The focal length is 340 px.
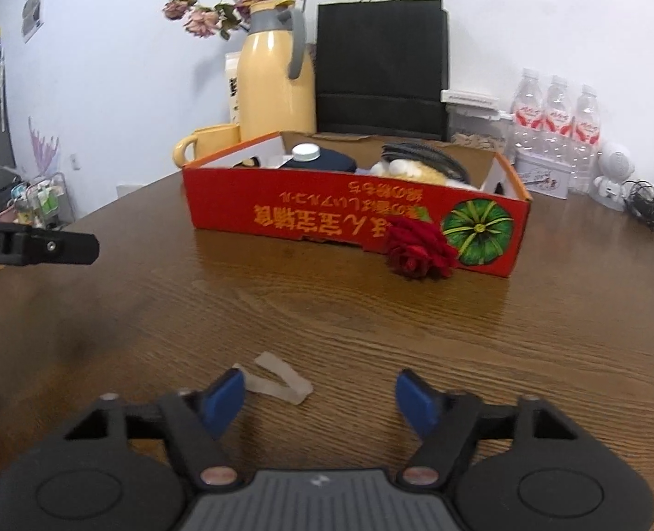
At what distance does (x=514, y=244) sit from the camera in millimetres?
246

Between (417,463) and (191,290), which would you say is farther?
(191,290)

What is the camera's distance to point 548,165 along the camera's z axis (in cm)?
48.0

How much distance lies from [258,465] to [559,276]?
0.30m

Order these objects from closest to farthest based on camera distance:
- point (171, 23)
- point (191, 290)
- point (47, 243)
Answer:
1. point (47, 243)
2. point (191, 290)
3. point (171, 23)

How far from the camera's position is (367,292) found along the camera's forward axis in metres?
0.25

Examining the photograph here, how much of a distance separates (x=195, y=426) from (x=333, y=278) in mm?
201

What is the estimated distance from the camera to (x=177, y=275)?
275mm

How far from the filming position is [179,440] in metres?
0.06

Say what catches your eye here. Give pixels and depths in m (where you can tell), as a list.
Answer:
- red cardboard box [303,211]: 0.301 m
- small translucent strip [297,389]: 0.169 m
- white figurine [614,171]
- red rose [418,250]: 0.238 m

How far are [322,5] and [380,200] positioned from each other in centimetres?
54.2

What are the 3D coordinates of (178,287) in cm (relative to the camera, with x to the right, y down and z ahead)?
(-11.9, 1.6, 25.8)

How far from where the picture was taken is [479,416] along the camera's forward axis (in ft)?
0.25

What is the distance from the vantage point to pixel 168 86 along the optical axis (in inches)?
34.84

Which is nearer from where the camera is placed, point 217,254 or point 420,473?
point 420,473

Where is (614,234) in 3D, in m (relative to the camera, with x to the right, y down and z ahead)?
(0.429, -0.058, 0.378)

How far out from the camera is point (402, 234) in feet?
0.80

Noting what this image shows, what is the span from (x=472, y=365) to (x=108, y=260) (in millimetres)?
344
